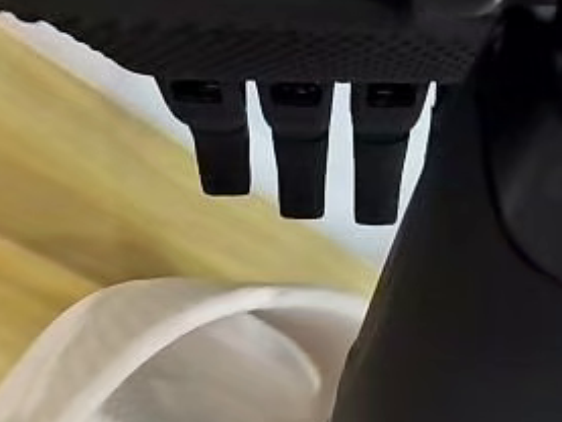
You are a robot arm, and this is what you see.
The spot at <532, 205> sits 5.5 centimeters from the camera.
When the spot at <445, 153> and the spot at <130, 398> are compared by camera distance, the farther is the spot at <130, 398>.
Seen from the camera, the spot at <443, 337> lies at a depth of 6.6 centimeters.
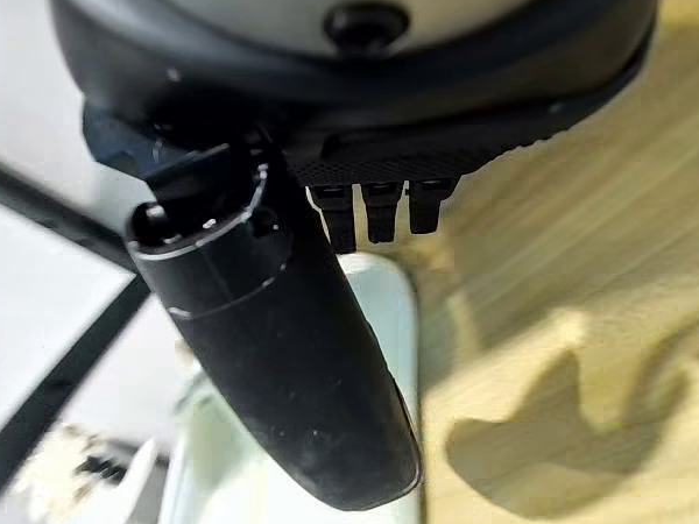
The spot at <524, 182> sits 19.4 centimeters from the camera.
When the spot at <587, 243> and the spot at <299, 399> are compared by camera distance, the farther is the spot at <587, 243>.
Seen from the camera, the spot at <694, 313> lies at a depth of 11.3 centimeters.
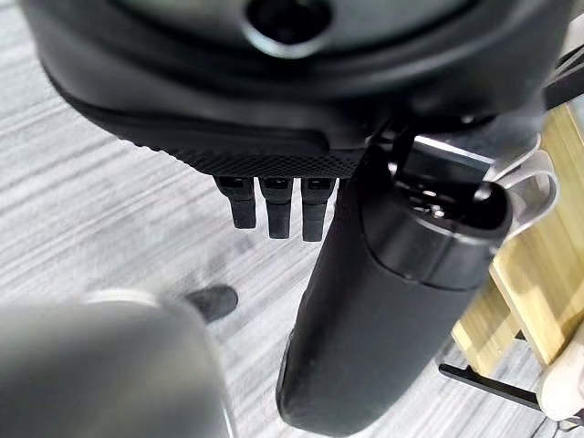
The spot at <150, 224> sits 50.3 centimeters from the camera.
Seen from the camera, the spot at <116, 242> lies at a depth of 48.3 centimeters.
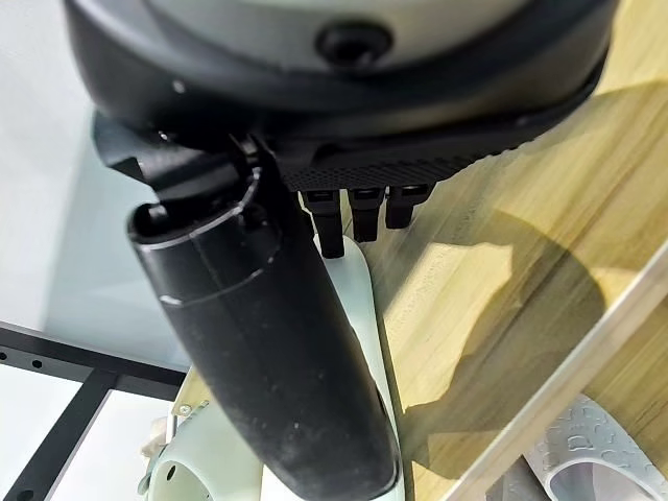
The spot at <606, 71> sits 10.8 centimeters from the camera.
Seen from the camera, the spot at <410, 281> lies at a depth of 16.5 centimeters.
